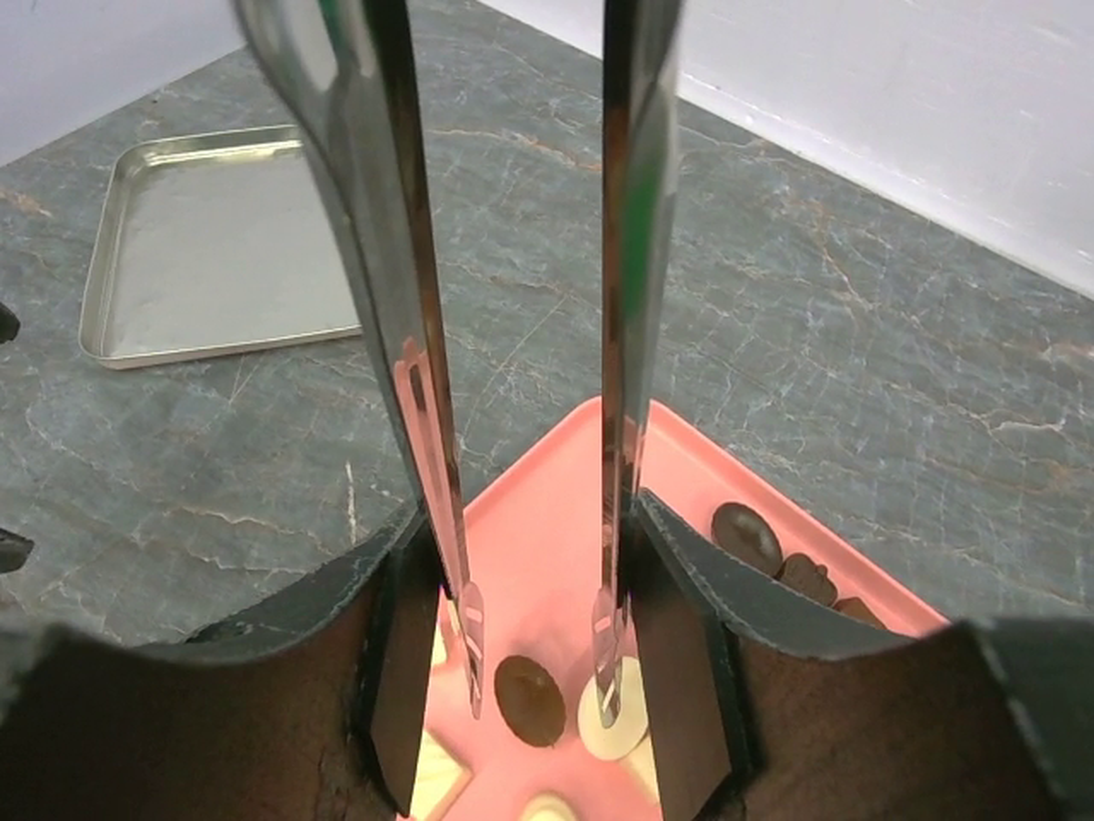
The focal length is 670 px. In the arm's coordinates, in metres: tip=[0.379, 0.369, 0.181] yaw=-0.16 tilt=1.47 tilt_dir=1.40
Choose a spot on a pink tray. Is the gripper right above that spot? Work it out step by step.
Pink tray: pixel (534, 522)
Spot straight below the gripper: (526, 668)
Gap right in the image ≈ 0.003 m
Gap up in the image ≈ 0.069 m
Image right, in the arm's axes = (cos(yaw), sin(yaw)) = (cos(-0.16), sin(-0.16)) = (0.987, -0.159)
Image up, in the arm's axes = (-sin(yaw), cos(yaw)) = (0.159, 0.987)
Move = gap right × image right + gap up × image up = 0.003 × (0.987, -0.159) + 0.069 × (0.159, 0.987) = (0.014, 0.068) m
Goal = tip + move = (0.379, 0.369) + (0.014, 0.068) = (0.393, 0.437) m
Distance to move = √(0.014² + 0.068²) = 0.069 m
Lined up (within 0.02 m)? 0.069 ≥ 0.02, so no
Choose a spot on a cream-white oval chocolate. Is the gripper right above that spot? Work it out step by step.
Cream-white oval chocolate: pixel (609, 744)
Spot straight below the gripper: (526, 668)
Gap right in the image ≈ 0.032 m
Gap up in the image ≈ -0.027 m
Image right, in the arm's axes = (cos(yaw), sin(yaw)) = (cos(-0.16), sin(-0.16)) = (0.987, -0.159)
Image up, in the arm's axes = (-sin(yaw), cos(yaw)) = (0.159, 0.987)
Move = gap right × image right + gap up × image up = 0.032 × (0.987, -0.159) + (-0.027) × (0.159, 0.987) = (0.027, -0.032) m
Goal = tip + move = (0.379, 0.369) + (0.027, -0.032) = (0.406, 0.337) m
Distance to move = √(0.027² + (-0.032)²) = 0.042 m
Lined up (within 0.02 m)? 0.042 ≥ 0.02, so no
